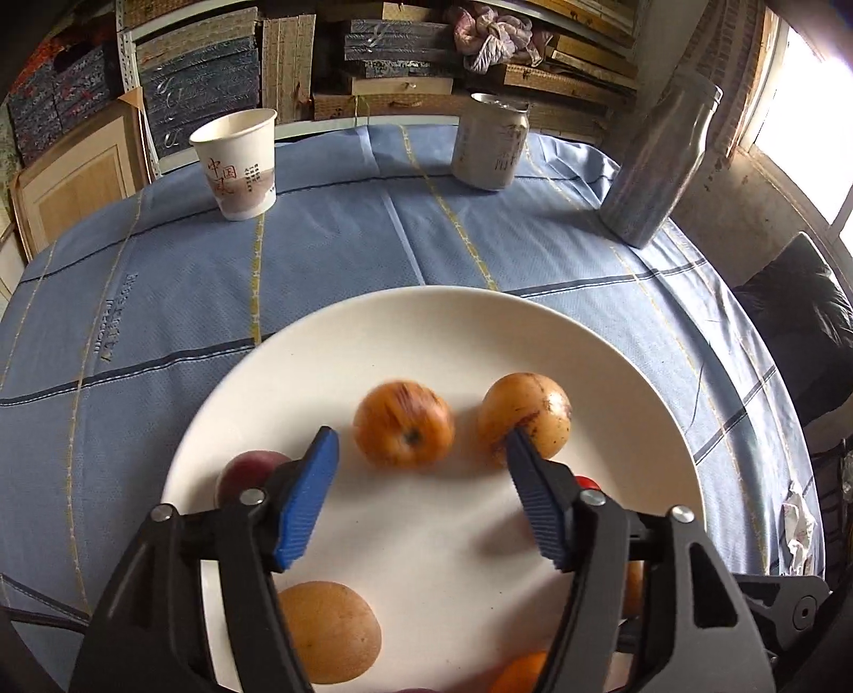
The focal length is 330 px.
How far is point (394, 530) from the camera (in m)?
0.13
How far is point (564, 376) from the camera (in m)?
0.17
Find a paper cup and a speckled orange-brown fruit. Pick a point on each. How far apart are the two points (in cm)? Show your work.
Paper cup: pixel (235, 147), depth ≈ 17.5 cm
Speckled orange-brown fruit: pixel (404, 427), depth ≈ 11.8 cm
Gap in the image plane ≈ 21.7 cm
Depth gap = 17.5 - 11.8 = 5.7 cm
Distance = sqrt(gap in the image plane^2 + depth gap^2) = sqrt(21.7^2 + 5.7^2) = 22.4 cm
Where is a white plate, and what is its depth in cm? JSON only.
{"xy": [445, 561], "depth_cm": 12.1}
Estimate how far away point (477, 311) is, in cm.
16.6
